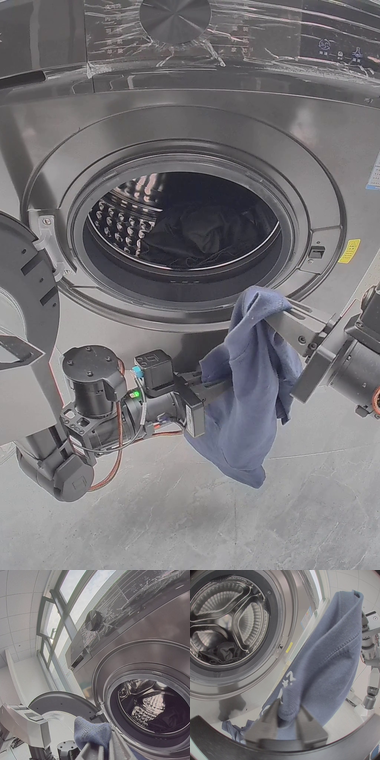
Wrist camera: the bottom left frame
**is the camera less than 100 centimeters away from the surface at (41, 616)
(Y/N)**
N.

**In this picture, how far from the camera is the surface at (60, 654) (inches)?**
Approximately 99.0 inches.

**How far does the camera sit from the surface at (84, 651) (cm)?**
Approximately 32.1 centimeters.

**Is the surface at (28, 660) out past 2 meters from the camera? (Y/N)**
Y.

